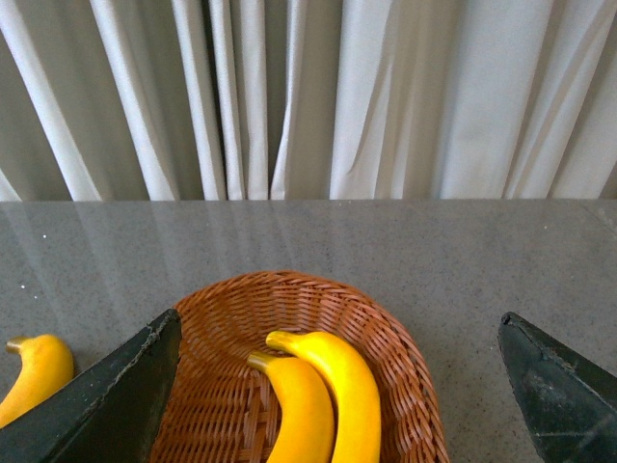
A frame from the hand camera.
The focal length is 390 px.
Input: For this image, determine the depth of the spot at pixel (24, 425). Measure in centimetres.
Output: 6.1 cm
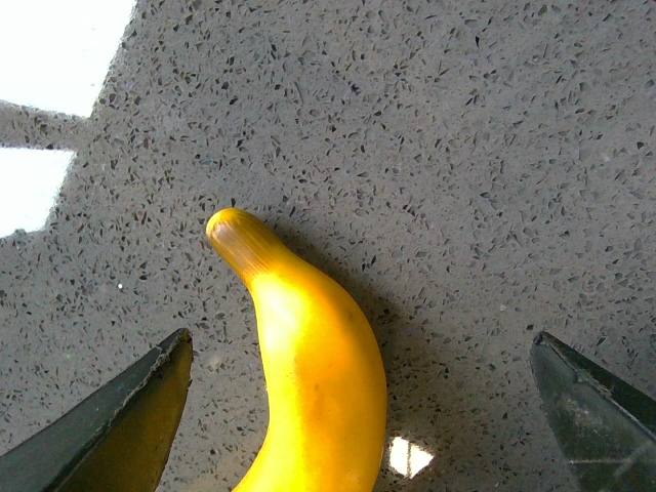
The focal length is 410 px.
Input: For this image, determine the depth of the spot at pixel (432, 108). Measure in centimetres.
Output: 13.3 cm
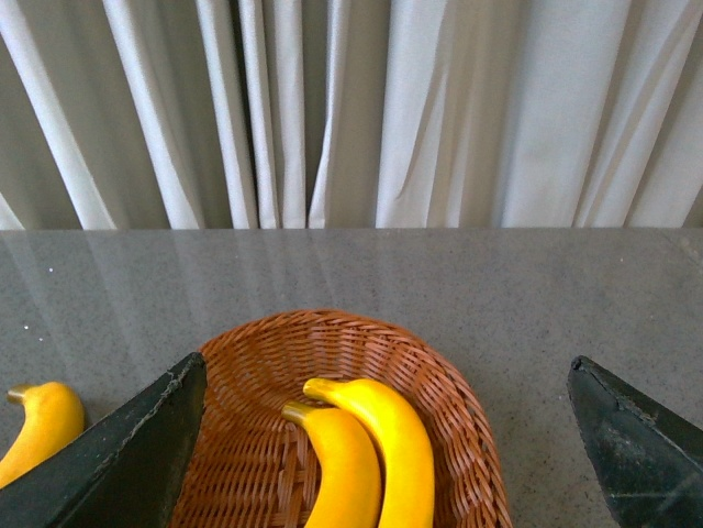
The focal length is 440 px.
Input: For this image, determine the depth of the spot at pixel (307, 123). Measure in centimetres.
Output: 57.7 cm
